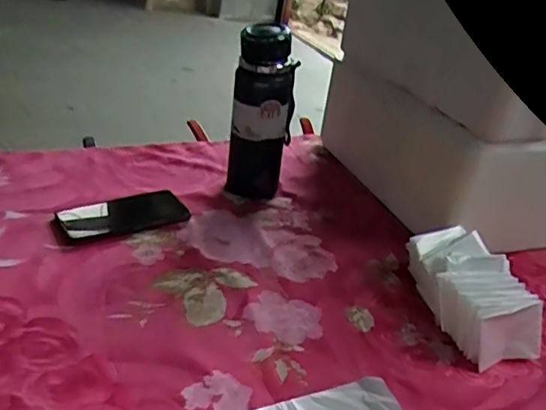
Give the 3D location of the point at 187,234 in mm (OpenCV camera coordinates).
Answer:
(-107, 37, 717)

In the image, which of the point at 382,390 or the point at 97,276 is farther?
the point at 97,276

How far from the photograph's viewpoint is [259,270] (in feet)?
2.271

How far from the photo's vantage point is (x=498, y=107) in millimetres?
653

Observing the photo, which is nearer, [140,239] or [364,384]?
[364,384]

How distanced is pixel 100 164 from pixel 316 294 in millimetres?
372

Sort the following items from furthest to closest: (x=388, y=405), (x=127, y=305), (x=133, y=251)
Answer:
1. (x=133, y=251)
2. (x=127, y=305)
3. (x=388, y=405)

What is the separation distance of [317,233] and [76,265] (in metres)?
0.308

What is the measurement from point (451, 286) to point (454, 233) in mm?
97

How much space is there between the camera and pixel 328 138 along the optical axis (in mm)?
1017

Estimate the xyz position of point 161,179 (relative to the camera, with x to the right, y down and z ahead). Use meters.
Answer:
(-0.157, -0.036, 0.808)

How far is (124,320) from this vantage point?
59.2 centimetres

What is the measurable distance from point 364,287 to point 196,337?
0.690 ft

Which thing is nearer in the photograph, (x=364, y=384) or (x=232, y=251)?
(x=364, y=384)

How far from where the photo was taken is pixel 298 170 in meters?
0.906

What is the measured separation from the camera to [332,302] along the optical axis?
25.60 inches

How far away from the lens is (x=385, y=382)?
21.40 inches

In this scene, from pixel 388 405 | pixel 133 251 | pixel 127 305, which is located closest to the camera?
pixel 388 405

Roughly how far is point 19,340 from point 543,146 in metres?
0.637

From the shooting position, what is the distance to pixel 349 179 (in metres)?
0.933

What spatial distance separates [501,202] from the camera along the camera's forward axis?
74.7 cm

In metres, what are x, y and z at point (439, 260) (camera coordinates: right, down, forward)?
(0.193, 0.065, 0.667)

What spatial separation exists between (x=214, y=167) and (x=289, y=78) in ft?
0.660
